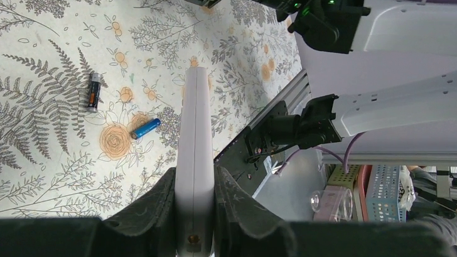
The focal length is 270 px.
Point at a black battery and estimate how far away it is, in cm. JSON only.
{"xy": [93, 92], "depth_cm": 28.1}
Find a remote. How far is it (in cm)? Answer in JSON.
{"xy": [196, 136], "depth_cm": 13.2}
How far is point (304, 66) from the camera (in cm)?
79.8
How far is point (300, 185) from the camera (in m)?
0.725
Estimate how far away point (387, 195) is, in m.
0.822
